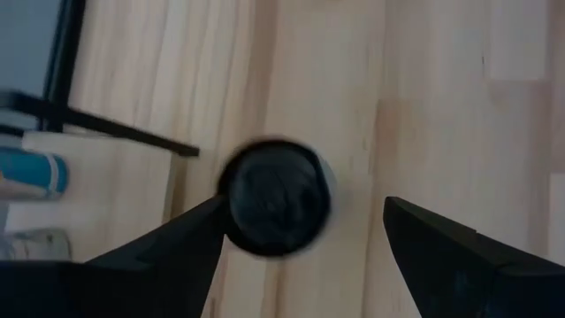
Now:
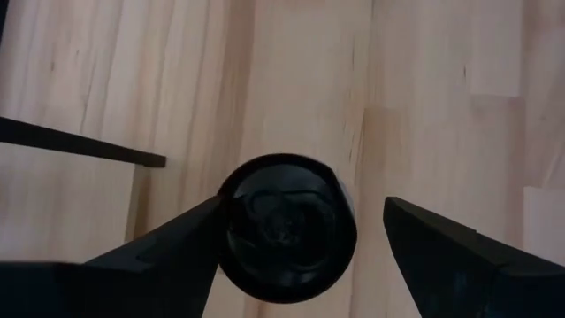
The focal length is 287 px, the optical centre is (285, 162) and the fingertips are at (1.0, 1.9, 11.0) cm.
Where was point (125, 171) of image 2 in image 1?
[164, 158]
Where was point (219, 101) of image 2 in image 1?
[245, 99]
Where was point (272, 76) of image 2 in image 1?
[292, 74]
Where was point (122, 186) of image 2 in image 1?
[160, 172]
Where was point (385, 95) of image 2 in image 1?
[399, 87]
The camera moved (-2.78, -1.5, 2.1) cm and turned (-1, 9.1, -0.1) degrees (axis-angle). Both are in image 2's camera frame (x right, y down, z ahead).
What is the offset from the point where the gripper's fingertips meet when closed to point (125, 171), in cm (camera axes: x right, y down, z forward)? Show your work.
Match in image 1: (164, 158)
Lens distortion: small
Without the rotation = (164, 158) rotated by (1, -9.1, 0.1) degrees = (106, 152)
Disparity in x = 106 - 125 = -19 px
Pixels from centre = 106 - 285 = -179 px
Depth = (focal length * move right - pixels from centre * move ahead) / disparity = (287 * (-2.78) - (-179) * 2.1) / (-19) = (-797.86 - (-375.9)) / (-19) = -421.96 / (-19) = 22.2 cm
Right of the camera = (x - centre x) * depth / focal length = (125 - 285) * 22.2 / 287 = -12.4 cm
Down from the camera = (y - centre y) * depth / focal length = (171 - 162) * 22.2 / 287 = 0.7 cm
Offset = (right, down, depth) - fingertips = (-12.4, 0.7, 22.2) - (1.0, 1.9, 11.0) = (-13.4, -1.2, 11.2) cm
Would the fingertips close on that exact spot? no
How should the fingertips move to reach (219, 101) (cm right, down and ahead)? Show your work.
Match in image 1: (245, 99)
Lens distortion: small
Without the rotation = (245, 99) rotated by (1, -9.1, 0.1) degrees = (197, 91)
Disparity in x = 197 - 219 = -22 px
Pixels from centre = 197 - 285 = -88 px
Depth = (focal length * move right - pixels from centre * move ahead) / disparity = (287 * (-2.78) - (-88) * 2.1) / (-22) = (-797.86 - (-184.8)) / (-22) = -613.06 / (-22) = 27.9 cm
Right of the camera = (x - centre x) * depth / focal length = (219 - 285) * 27.9 / 287 = -6.4 cm
Down from the camera = (y - centre y) * depth / focal length = (101 - 162) * 27.9 / 287 = -5.9 cm
Offset = (right, down, depth) - fingertips = (-6.4, -5.9, 27.9) - (1.0, 1.9, 11.0) = (-7.4, -7.8, 16.9) cm
Would the fingertips close on that exact spot? no
